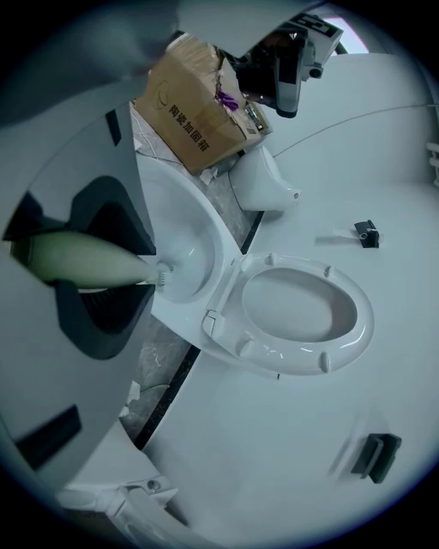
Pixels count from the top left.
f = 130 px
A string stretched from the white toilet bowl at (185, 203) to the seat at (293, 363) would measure 50.0cm.
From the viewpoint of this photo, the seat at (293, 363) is 22.1cm away.
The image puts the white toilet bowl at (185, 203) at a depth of 36.3cm.
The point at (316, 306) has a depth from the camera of 32.1cm.
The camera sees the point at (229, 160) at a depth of 119.1cm.
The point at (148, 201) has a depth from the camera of 33.1cm.
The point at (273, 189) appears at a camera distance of 97.3cm.
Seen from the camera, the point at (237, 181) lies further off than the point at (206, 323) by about 78.2cm.
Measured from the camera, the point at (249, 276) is 39.5cm away.
